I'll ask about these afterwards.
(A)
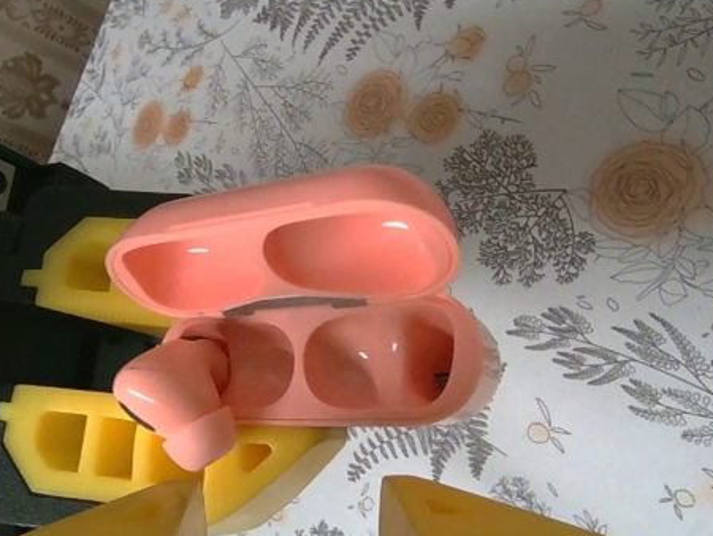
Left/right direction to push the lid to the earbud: left.
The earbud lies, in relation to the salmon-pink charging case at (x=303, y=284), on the left side of it in the image.
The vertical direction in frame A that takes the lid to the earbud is down.
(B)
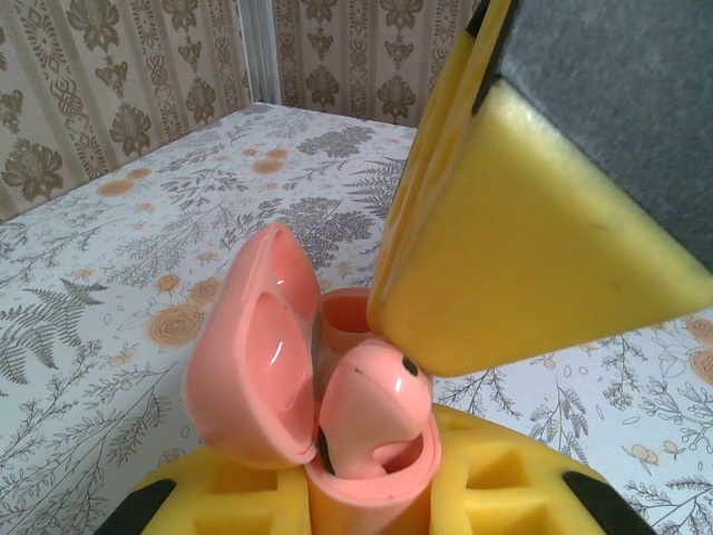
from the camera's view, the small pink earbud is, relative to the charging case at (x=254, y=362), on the right.
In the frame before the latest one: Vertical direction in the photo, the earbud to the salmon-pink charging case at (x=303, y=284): up.
